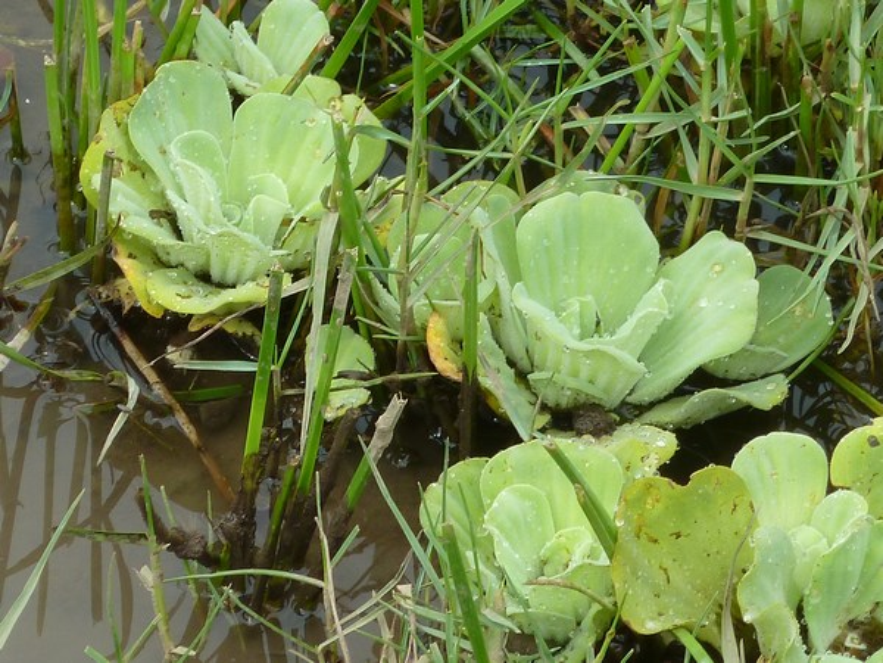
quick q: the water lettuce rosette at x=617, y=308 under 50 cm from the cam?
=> nope
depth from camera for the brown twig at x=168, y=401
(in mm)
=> about 926 mm
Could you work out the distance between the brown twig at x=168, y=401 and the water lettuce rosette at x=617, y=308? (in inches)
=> about 8.1 in
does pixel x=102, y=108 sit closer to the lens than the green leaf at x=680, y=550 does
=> nope
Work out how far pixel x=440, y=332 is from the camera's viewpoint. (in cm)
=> about 89.6 cm
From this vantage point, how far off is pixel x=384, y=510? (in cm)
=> about 91.1 cm
